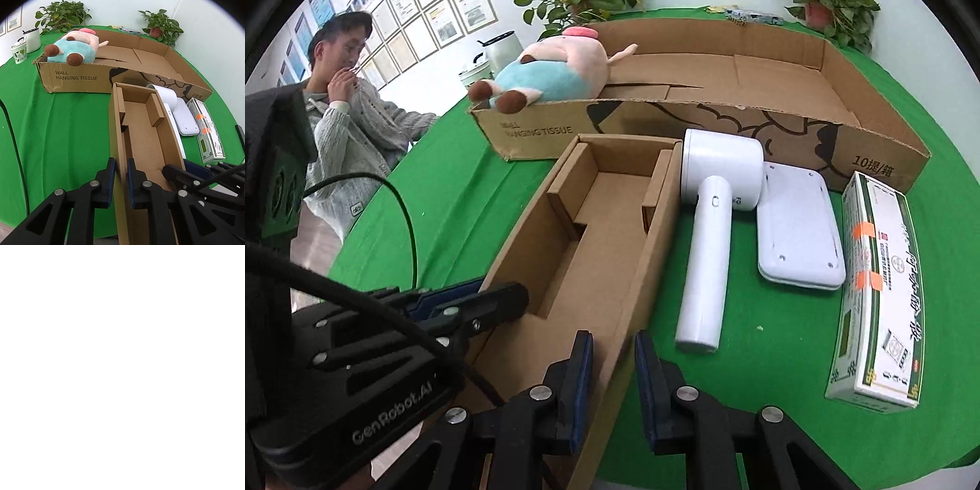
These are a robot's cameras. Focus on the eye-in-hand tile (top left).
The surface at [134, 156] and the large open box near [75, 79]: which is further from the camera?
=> the large open box near [75, 79]
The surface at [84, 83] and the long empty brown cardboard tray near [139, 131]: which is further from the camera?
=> the surface at [84, 83]
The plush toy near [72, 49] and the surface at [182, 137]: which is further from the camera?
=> the surface at [182, 137]
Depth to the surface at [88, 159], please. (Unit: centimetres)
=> 15.4 centimetres
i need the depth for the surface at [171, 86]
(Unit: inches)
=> 9.3 inches
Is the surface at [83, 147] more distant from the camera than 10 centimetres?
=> yes
